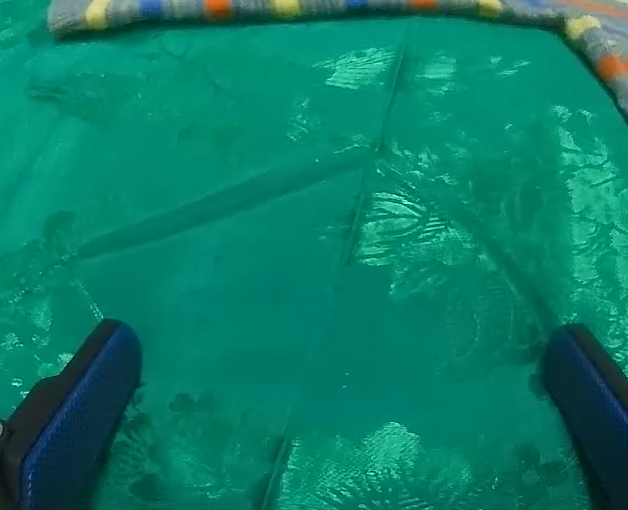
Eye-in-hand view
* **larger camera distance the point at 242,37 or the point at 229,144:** the point at 242,37
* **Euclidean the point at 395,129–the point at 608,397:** 0.09 m
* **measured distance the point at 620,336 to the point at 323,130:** 0.10 m
